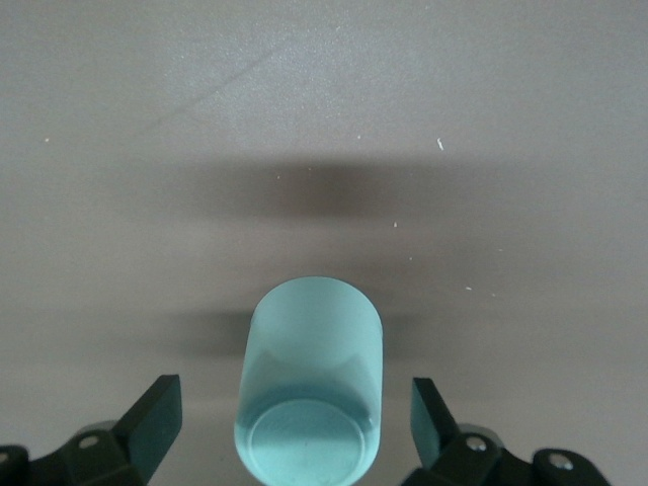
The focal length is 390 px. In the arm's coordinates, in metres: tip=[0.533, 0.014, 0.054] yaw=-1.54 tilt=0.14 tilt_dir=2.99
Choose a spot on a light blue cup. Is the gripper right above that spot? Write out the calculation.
Light blue cup: at (307, 429)
Where the gripper would land: (300, 387)
Error right in the image: about 0.004 m
Error up in the image: about -0.001 m
Image right, in the arm's axes = (cos(yaw), sin(yaw)) = (cos(-1.54), sin(-1.54)) = (0.031, -1.000)
Image up, in the arm's axes = (-sin(yaw), cos(yaw)) = (1.000, 0.031)
Move = error right * image right + error up * image up = 0.004 * (0.031, -1.000) + (-0.001) * (1.000, 0.031) = (-0.001, -0.004) m
Target = tip + move = (0.533, 0.014) + (-0.001, -0.004) = (0.532, 0.010) m
Length of the move = sqrt((-0.001)^2 + (-0.004)^2) = 0.004 m
Lined up (within 0.02 m)? 0.004 < 0.02, so yes
